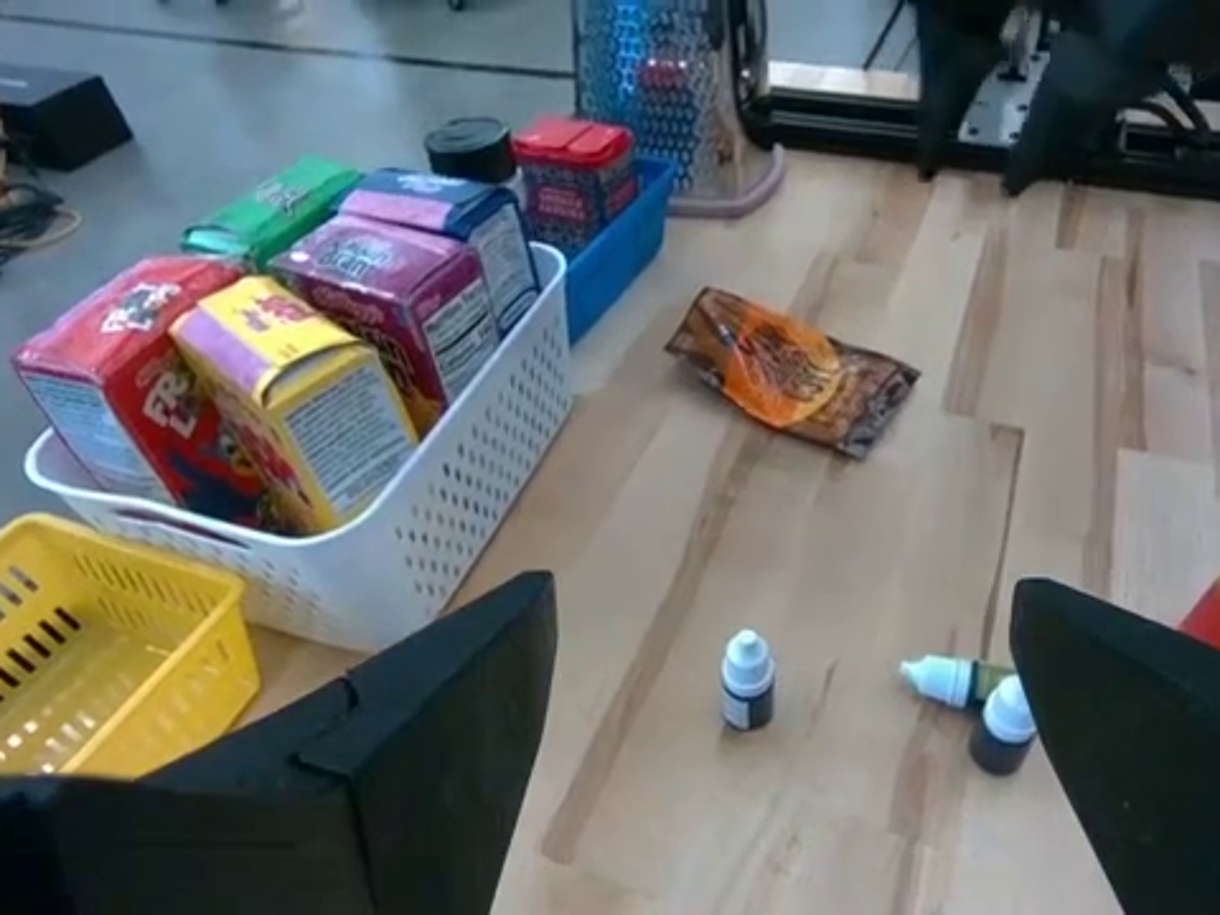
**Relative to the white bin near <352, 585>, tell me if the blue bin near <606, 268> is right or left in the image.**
right

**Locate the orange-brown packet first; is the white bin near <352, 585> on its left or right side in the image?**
left

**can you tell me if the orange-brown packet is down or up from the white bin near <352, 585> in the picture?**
up

